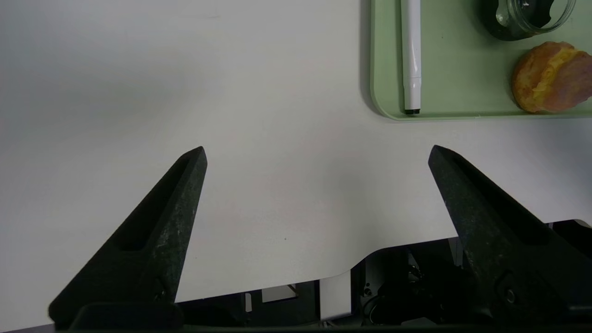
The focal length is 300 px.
### Let me check the distance from the white marker located at (410, 56) to point (184, 27).
A. 22.1 inches
B. 5.3 inches
C. 8.5 inches
D. 13.7 inches
C

### What's the camera's distance to the white marker located at (410, 56)?
A. 11.7 inches
B. 24.0 inches
A

### distance point (565, 194) and point (558, 38)
A. 0.9 inches
B. 3.8 inches
C. 7.8 inches
D. 1.8 inches
C

### is point (43, 109) further away than 20 inches from cam
A. Yes
B. No
B

### What is the distance between the camera and point (565, 194)?
A. 7.3 inches
B. 10.6 inches
C. 5.1 inches
D. 15.4 inches
D

